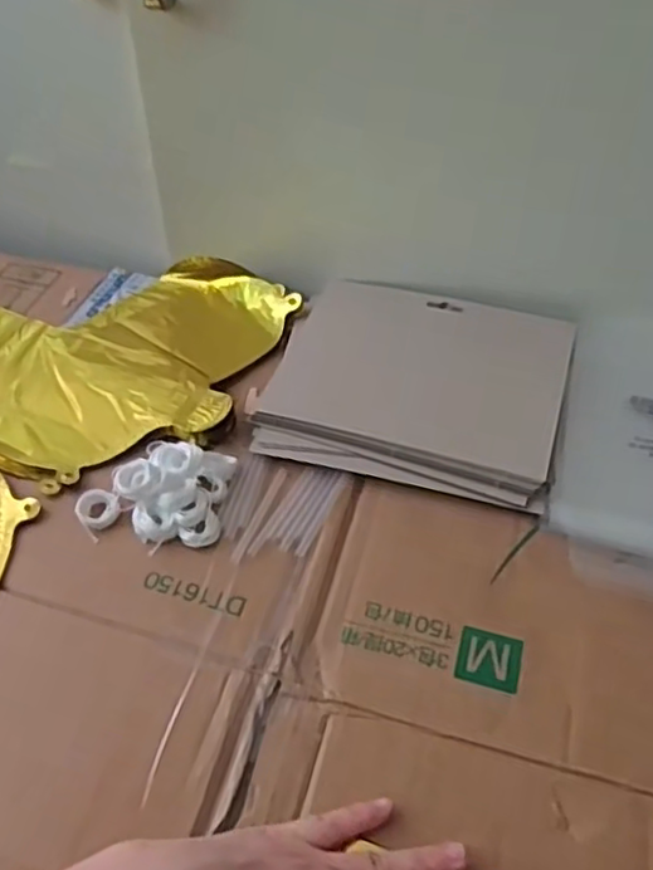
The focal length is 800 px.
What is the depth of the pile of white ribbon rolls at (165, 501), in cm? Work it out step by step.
Edge pixels: (80, 495), (227, 494)
Actual size ≈ 9.4 cm
Apparent size = sqrt((227 - 80)^2 + (495 - 494)^2) = 147 px
Depth = focal length * actual size / apparent size = 800 * 9.4 / 147 = 51.2 cm
